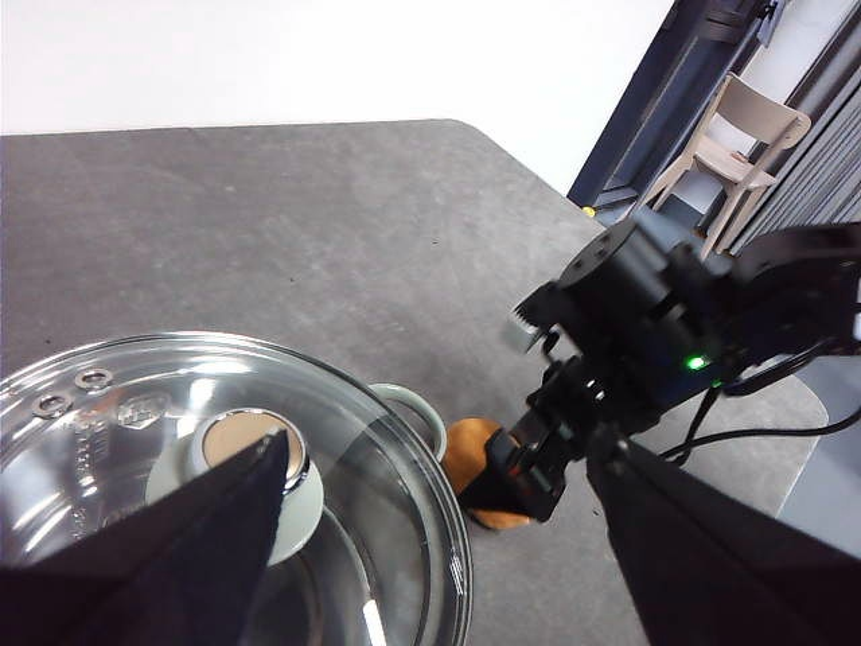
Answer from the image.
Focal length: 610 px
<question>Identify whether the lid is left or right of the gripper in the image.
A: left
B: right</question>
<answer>A</answer>
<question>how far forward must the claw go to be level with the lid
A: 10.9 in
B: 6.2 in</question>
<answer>B</answer>
